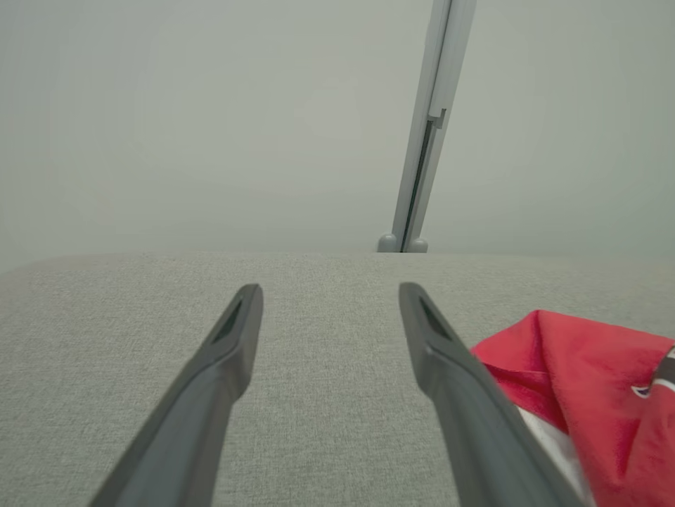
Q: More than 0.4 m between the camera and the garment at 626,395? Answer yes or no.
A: no
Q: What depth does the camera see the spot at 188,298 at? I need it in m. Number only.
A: 0.324
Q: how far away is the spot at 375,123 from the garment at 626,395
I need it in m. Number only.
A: 0.570
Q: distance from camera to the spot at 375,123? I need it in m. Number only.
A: 0.656
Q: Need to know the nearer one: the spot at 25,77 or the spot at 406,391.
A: spot at 406,391
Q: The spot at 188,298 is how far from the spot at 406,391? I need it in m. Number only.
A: 0.214
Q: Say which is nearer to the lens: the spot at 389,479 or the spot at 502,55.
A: spot at 389,479
